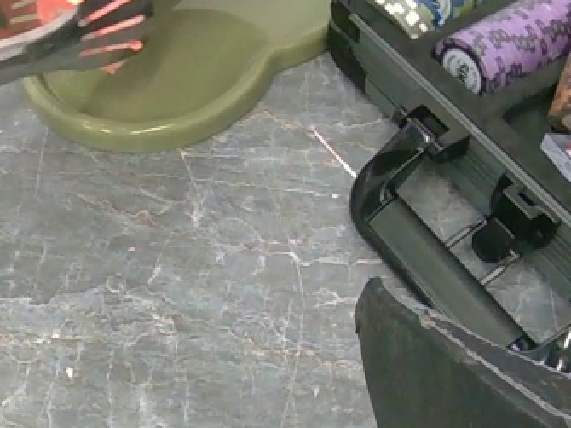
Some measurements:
straight-line distance the surface at (x=461, y=94) to the surface at (x=556, y=118): 4 centimeters.
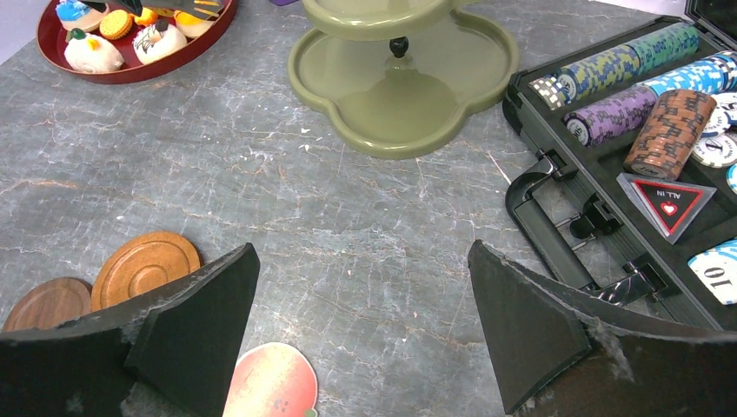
straight-line distance the surface at (x=541, y=182) to the surface at (x=62, y=135): 57 centimeters.
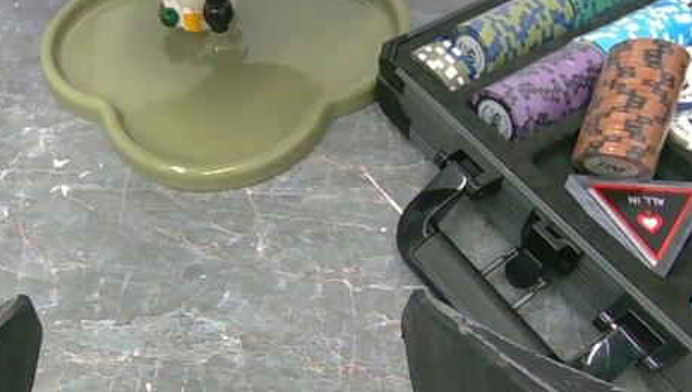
straight-line distance the surface at (x=185, y=353) to the surface at (x=63, y=310): 8 centimeters.
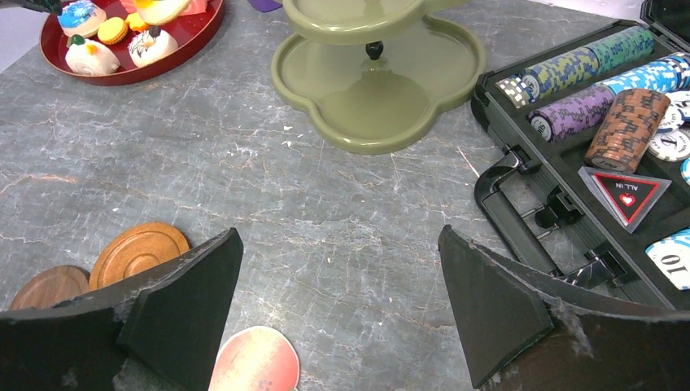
straight-line distance the surface at (x=626, y=240) to the surface at (x=59, y=101): 71 centimeters.
